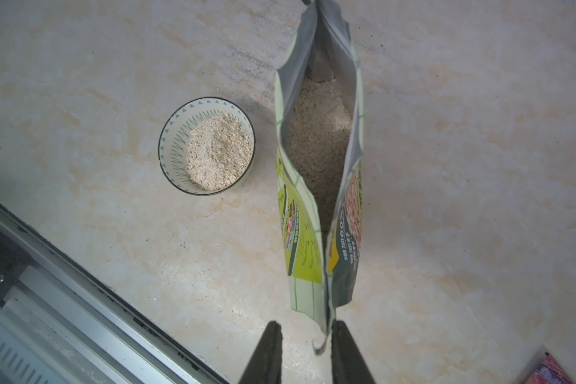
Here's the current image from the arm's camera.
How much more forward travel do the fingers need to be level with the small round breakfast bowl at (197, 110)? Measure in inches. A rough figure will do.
Roughly 9 inches.

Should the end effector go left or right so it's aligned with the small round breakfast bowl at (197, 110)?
Left.

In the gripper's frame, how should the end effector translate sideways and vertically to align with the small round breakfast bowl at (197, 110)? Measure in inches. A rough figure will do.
6 inches left / 2 inches up.

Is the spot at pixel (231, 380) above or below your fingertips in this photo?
Below.

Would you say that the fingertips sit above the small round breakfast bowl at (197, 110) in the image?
No.

